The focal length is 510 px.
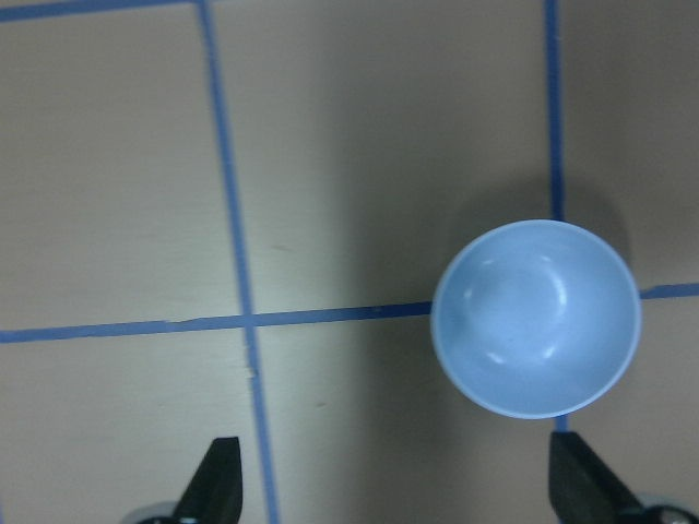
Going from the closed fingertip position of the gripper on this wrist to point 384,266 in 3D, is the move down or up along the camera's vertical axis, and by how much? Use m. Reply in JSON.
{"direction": "up", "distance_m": 0.055}

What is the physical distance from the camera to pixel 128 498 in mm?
457

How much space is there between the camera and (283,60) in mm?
398

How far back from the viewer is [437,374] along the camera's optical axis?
1.424ft

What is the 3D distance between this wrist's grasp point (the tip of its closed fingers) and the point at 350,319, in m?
0.27

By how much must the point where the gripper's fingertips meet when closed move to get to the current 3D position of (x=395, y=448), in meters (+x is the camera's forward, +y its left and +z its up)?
(0.283, -0.026, -0.104)

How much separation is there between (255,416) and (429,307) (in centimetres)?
17.9

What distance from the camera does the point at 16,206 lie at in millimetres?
421

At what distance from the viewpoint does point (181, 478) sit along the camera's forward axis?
0.45m

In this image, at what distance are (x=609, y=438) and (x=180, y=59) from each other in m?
0.48

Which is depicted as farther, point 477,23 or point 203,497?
point 477,23

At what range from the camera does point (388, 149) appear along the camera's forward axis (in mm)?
406

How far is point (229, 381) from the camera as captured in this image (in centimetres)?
43.9

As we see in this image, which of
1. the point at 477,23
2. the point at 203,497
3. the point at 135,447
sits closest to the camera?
the point at 203,497

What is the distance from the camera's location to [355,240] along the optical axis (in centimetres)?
41.8

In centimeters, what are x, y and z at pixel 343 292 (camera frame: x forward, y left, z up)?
(42.5, 0.7, -2.3)

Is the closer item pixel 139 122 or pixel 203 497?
pixel 203 497

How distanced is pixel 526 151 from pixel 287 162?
0.628 feet

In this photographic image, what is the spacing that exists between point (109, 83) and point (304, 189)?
17.6 cm

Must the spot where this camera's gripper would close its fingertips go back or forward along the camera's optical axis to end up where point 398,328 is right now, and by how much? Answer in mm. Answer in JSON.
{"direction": "forward", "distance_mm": 268}

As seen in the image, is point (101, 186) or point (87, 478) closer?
point (101, 186)

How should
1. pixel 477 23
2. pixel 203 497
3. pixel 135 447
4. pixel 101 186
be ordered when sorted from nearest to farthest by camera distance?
pixel 203 497 < pixel 477 23 < pixel 101 186 < pixel 135 447

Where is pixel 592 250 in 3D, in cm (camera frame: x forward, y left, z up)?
(38.3, -18.2, 1.0)

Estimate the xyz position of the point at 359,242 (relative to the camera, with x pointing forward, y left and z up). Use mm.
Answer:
(418, -6, 18)

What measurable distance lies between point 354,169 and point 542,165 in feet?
0.49

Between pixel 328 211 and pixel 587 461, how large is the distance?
31.3 cm

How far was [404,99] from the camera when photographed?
400 millimetres
